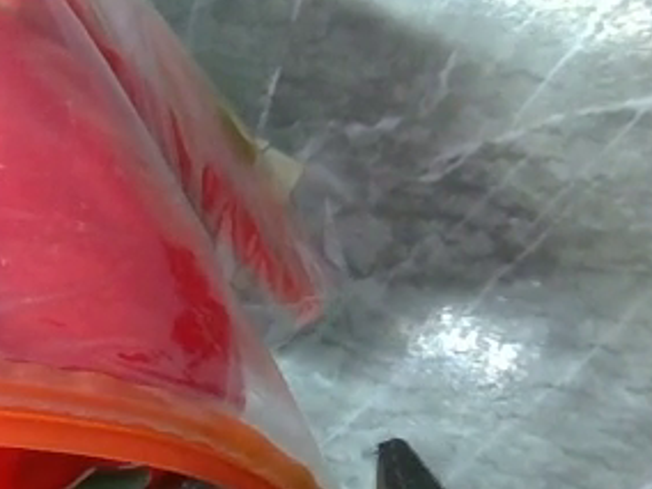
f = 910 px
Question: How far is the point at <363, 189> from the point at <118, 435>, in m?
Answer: Around 0.174 meters.

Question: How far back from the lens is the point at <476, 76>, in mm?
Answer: Around 264 millimeters.

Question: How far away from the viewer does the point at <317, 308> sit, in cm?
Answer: Around 29.5 centimeters.

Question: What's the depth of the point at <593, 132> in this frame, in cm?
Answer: Around 25.1 centimeters.

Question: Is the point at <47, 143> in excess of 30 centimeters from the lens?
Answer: No.

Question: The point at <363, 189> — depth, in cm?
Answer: Around 28.4 centimeters.

